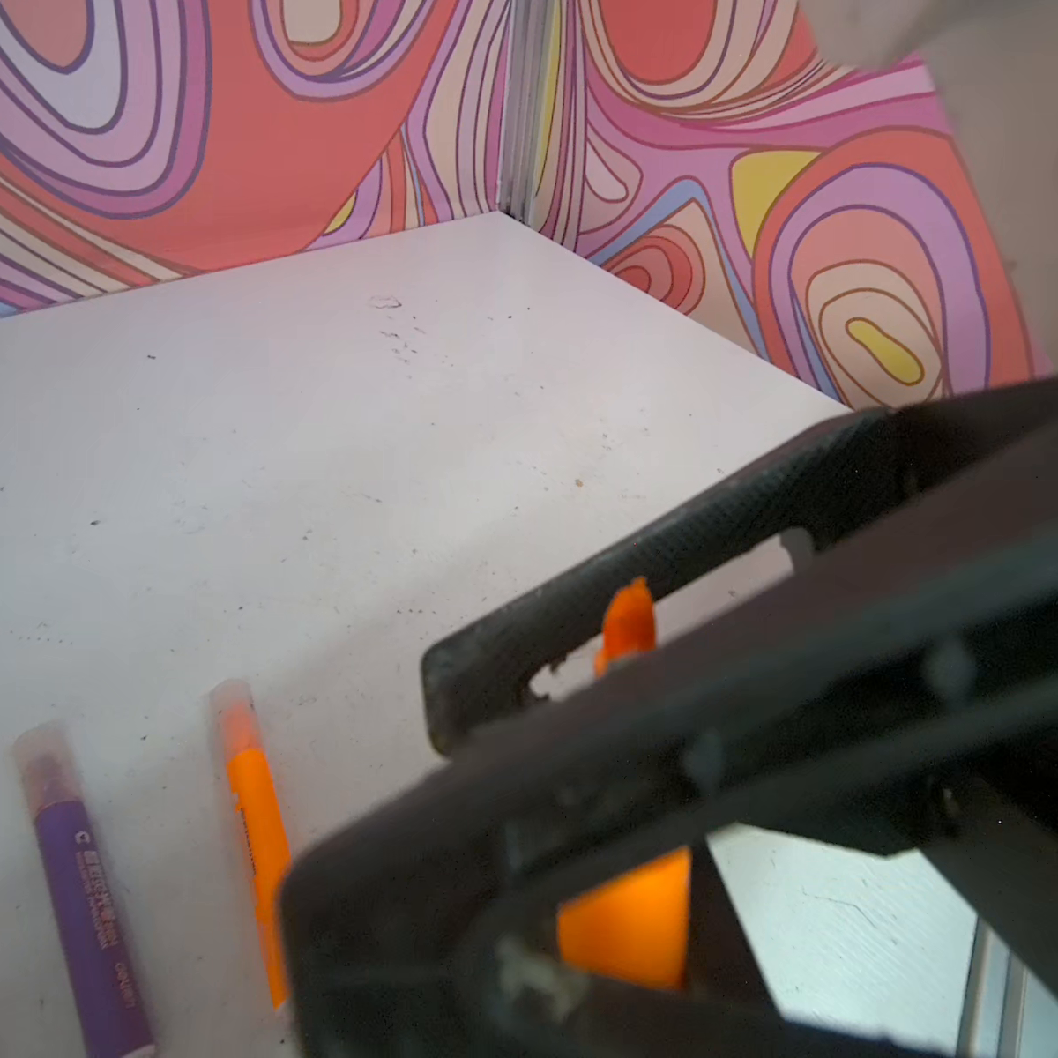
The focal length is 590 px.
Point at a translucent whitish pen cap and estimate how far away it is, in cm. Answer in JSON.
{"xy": [40, 747], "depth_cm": 24.4}
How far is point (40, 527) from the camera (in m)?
0.320
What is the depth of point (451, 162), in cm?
72.4
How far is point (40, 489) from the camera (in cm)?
33.8
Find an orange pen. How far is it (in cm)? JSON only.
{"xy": [234, 707], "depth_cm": 27.5}
